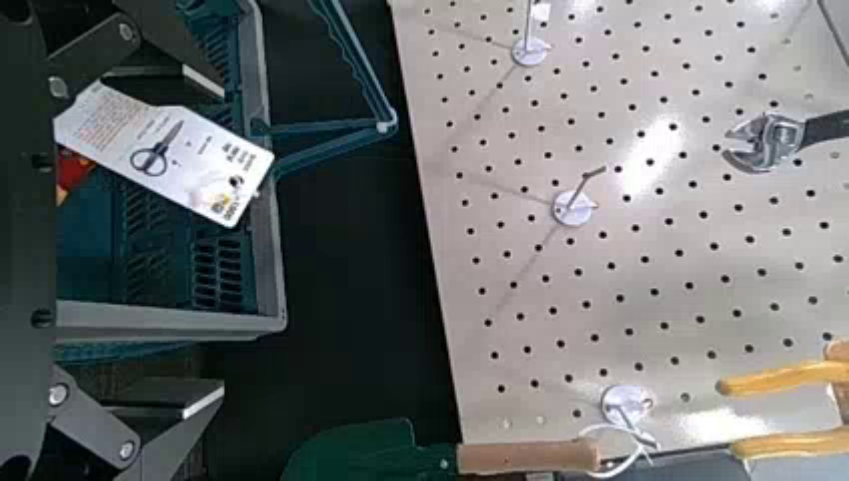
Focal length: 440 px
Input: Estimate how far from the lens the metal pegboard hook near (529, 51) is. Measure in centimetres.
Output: 44.4 cm, roughly.
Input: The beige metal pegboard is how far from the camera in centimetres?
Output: About 39.2 cm.
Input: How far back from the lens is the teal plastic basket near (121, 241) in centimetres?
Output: The depth is 37.4 cm.
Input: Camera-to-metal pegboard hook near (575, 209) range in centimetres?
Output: Roughly 39.8 cm.
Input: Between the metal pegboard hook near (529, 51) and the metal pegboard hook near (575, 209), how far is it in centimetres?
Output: Close to 17.6 cm.
